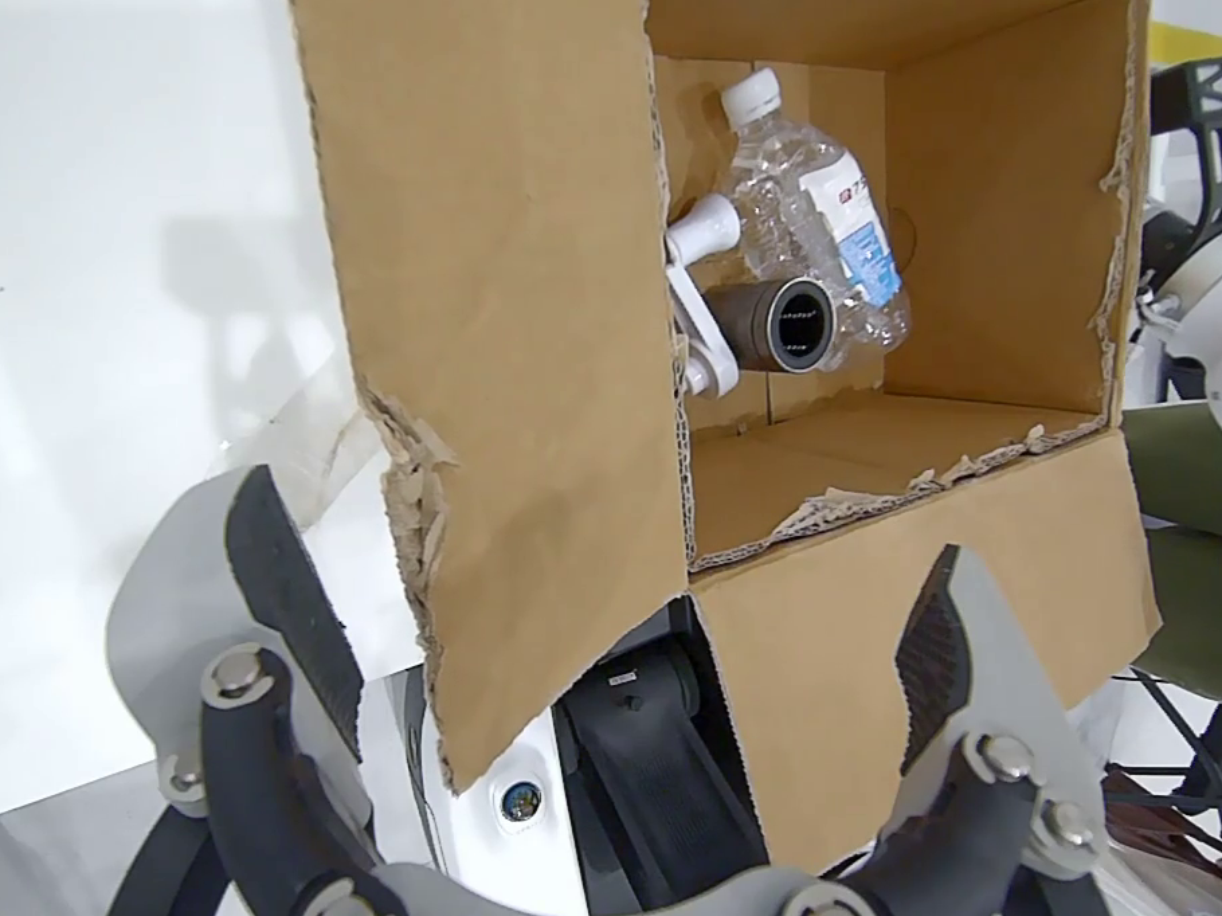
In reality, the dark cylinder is 59 millimeters wide.
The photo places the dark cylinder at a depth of 345 millimeters.
